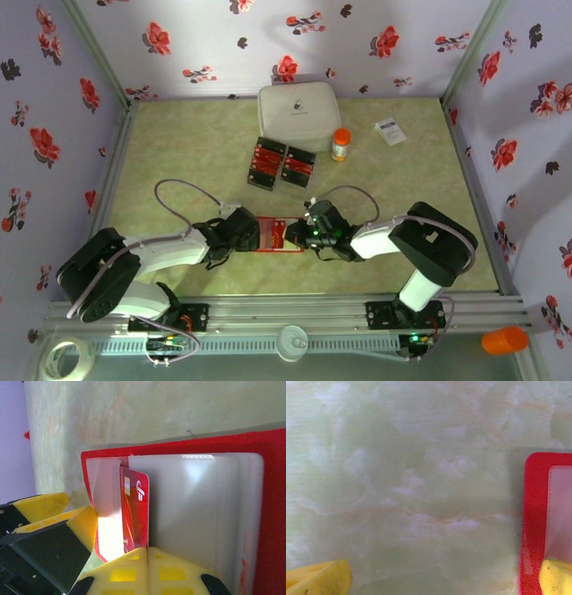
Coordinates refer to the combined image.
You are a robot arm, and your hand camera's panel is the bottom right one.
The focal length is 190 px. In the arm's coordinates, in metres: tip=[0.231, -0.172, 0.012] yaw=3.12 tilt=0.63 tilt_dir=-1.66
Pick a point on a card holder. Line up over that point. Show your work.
Card holder: pixel (534, 528)
Spot straight below the gripper: (444, 557)
Offset right in the image ≈ 0.044 m
Offset up in the image ≈ 0.016 m
Image right, in the arm's axes = (cos(yaw), sin(yaw)) = (cos(3.12), sin(3.12)) = (-1.000, 0.022)
Image up, in the arm's axes = (-sin(yaw), cos(yaw)) = (-0.022, -1.000)
Move = offset right × image right + offset up × image up = 0.044 × (-1.000, 0.022) + 0.016 × (-0.022, -1.000) = (-0.044, -0.015) m
Goal = tip + move = (0.231, -0.172) + (-0.044, -0.015) = (0.187, -0.187) m
Distance to move = √((-0.044)² + (-0.015)²) = 0.046 m
Lined up to begin with (within 0.02 m)? 0.046 ≥ 0.02, so no
